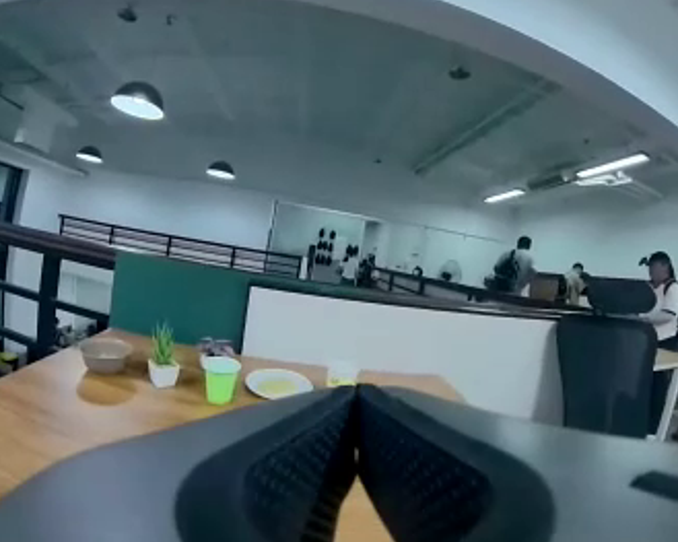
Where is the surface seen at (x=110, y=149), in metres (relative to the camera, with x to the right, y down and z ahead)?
(-4.006, -2.007, 4.468)

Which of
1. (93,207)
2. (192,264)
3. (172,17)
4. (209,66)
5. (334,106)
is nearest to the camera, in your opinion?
(192,264)

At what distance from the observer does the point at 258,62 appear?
3.066 m

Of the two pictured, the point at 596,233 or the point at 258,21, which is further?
the point at 596,233

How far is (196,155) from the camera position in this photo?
4705 millimetres

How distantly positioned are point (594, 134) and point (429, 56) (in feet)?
8.517

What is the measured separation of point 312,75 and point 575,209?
484.7 cm

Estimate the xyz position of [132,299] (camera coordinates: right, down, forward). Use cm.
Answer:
(-62.8, 9.9, 86.3)

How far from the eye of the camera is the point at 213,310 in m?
0.867

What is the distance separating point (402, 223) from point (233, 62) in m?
3.480

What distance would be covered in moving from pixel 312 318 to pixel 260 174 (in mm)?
4536

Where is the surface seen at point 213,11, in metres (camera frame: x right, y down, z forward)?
(-1.252, -2.457, 2.276)

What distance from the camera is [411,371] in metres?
0.938

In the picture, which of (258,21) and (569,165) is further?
(569,165)

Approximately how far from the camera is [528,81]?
2.654 m

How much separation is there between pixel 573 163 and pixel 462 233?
7.265ft

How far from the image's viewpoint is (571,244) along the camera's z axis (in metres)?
4.549

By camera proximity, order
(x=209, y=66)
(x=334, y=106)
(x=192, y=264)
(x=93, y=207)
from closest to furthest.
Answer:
(x=192, y=264)
(x=209, y=66)
(x=334, y=106)
(x=93, y=207)

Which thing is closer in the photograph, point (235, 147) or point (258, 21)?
point (258, 21)

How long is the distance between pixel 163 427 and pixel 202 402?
0.111 m

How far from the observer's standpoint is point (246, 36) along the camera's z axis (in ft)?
8.619

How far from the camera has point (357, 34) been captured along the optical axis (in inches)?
98.54

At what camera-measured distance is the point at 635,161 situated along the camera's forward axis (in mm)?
2723
